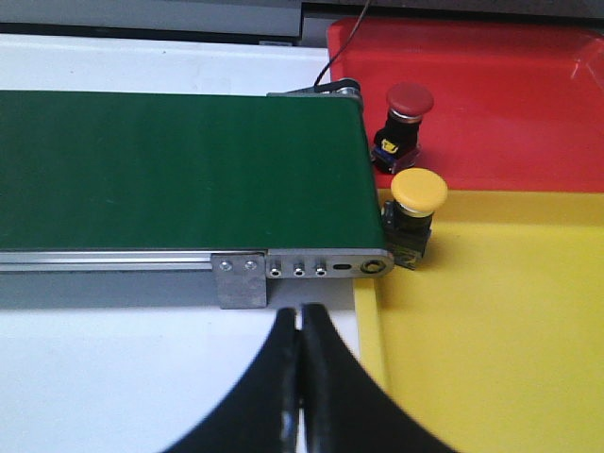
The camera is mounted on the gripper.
| the red tray seen at x=528, y=94 distance from the white bench seen at x=114, y=369 | 19 inches. |
| the white bench seen at x=114, y=369 camera distance | 12 inches. |
| the spot at pixel x=482, y=388 depth value | 12 inches. |
